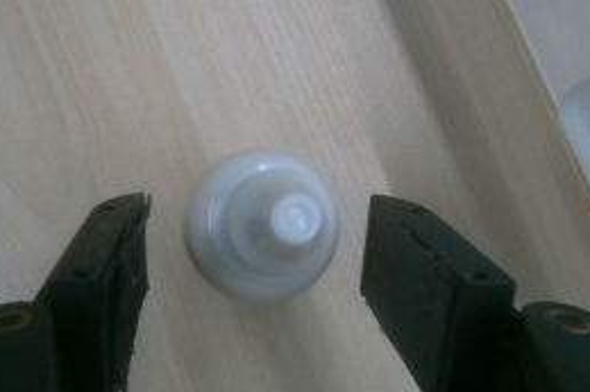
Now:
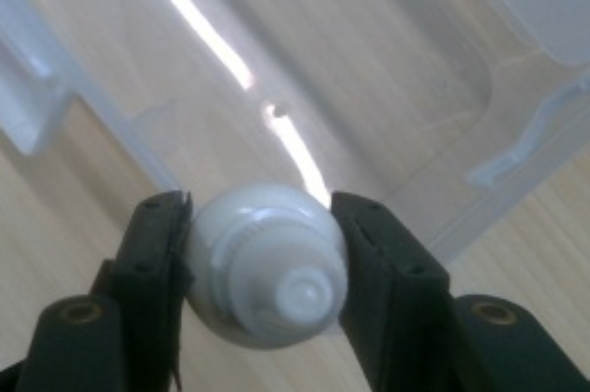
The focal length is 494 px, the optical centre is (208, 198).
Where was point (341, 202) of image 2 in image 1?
on the gripper
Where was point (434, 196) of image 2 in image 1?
out of view
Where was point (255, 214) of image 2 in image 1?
moved
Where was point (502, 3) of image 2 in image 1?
out of view
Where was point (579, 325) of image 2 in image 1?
out of view
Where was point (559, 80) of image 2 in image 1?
out of view
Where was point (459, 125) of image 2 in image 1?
out of view
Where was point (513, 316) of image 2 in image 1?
on the gripper
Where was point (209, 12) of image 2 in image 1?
out of view
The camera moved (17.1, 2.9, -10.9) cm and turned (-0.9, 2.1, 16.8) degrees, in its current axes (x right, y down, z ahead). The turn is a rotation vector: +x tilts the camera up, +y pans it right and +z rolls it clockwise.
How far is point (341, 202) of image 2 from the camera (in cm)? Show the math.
Match in image 1: it moves with the camera, so can't triangulate
Depth ≈ 10.4 cm
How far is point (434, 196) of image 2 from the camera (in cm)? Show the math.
Match in image 1: out of view, so can't triangulate
Depth ≈ 27.0 cm
